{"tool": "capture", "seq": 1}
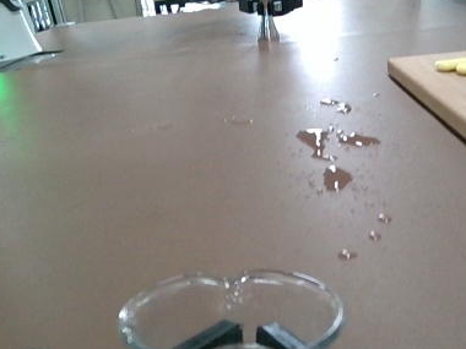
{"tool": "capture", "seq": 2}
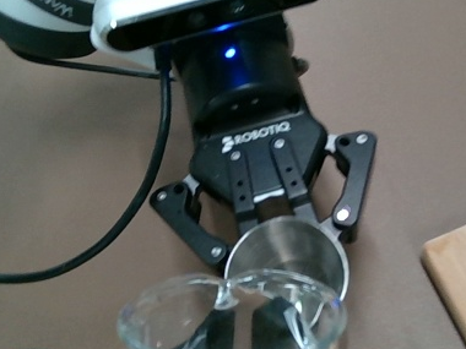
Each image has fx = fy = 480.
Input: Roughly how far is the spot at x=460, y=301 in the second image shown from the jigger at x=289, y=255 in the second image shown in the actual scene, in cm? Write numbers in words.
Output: Fifteen centimetres
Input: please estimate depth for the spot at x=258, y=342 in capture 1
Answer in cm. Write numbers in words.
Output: Fourteen centimetres
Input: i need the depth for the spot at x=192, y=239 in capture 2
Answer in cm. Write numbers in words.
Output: Twenty-one centimetres
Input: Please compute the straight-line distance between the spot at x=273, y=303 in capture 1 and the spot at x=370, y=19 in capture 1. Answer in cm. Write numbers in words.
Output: Ninety centimetres
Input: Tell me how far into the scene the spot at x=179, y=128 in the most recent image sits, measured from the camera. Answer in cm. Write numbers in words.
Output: Forty-three centimetres
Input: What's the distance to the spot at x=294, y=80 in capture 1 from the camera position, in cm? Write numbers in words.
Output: Fifty-eight centimetres
